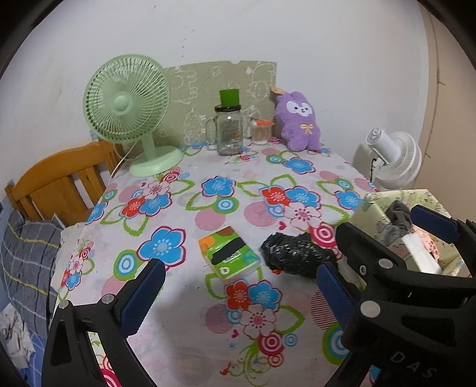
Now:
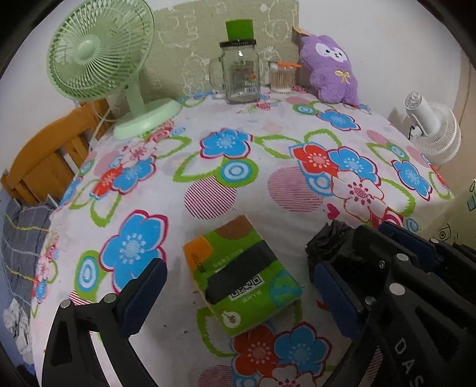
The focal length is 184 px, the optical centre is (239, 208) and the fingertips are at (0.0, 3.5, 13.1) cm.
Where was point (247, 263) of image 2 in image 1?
[232, 246]
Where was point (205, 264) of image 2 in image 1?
[211, 248]
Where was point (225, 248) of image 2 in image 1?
[221, 240]
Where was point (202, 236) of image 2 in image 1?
[209, 235]
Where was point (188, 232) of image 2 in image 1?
[198, 237]
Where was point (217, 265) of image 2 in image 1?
[217, 247]
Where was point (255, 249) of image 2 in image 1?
[236, 240]
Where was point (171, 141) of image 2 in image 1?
[179, 183]
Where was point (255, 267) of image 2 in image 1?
[236, 247]
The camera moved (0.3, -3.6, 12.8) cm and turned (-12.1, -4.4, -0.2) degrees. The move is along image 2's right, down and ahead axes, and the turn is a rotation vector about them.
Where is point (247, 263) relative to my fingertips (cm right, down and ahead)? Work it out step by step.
In image 1: (232, 246)
Lens distortion: small
Without the rotation = (232, 246) rotated by (12.1, 4.4, 0.2) degrees = (246, 207)
Shift in y = 207 - 263 = -56 px
Pixels from centre = 207 - 208 = -1 px
Depth = (focal length * move down - pixels from centre * move ahead) / shift = (184 * (-3.6) - (-1) * 12.8) / (-56) = (-662.4 - (-12.8)) / (-56) = -649.6 / (-56) = 11.6 cm
Right of the camera = (x - centre x) * depth / focal length = (247 - 239) * 11.6 / 184 = 0.5 cm
Down from the camera = (y - centre y) * depth / focal length = (263 - 208) * 11.6 / 184 = 3.5 cm
From the fingertips = (right, down, depth) - fingertips = (0.5, 3.5, 11.6) - (0.0, 3.5, 13.1) = (0.5, 0.0, -1.5) cm
Between the fingers? yes
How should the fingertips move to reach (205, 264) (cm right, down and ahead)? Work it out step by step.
In image 1: (211, 248)
Lens distortion: small
Without the rotation = (211, 248) rotated by (12.1, 4.4, 0.2) degrees = (226, 208)
Shift in y = 208 - 264 = -56 px
Pixels from centre = 208 - 208 = 0 px
Depth = (focal length * move down - pixels from centre * move ahead) / shift = (184 * (-3.6) - 0 * 12.8) / (-56) = (-662.4 - 0) / (-56) = -662.4 / (-56) = 11.8 cm
Right of the camera ~ -2.3 cm
Down from the camera ~ 3.8 cm
From the fingertips = (right, down, depth) - fingertips = (-2.3, 3.8, 11.8) - (0.0, 3.5, 13.1) = (-2.3, 0.3, -1.3) cm
Between the fingers? maybe
